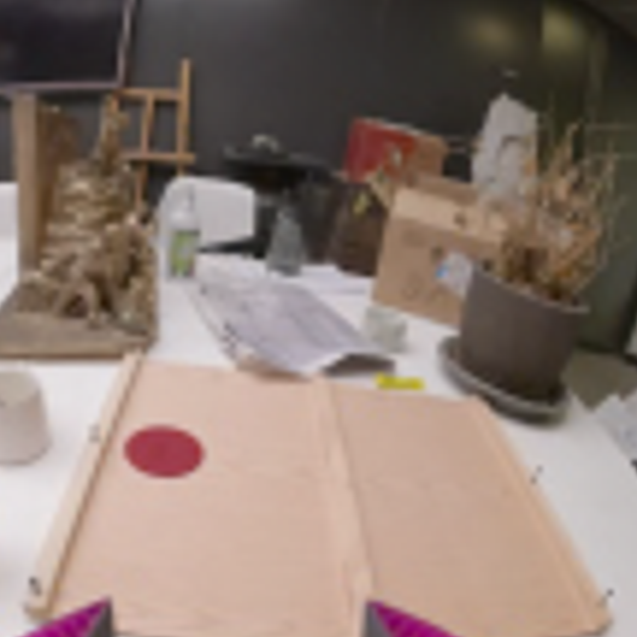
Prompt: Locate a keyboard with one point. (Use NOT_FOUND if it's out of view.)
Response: NOT_FOUND

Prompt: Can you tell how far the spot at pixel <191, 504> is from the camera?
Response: About 49.8 cm from the camera.

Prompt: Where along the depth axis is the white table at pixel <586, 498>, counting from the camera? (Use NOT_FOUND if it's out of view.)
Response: Estimated at 66.1 cm.

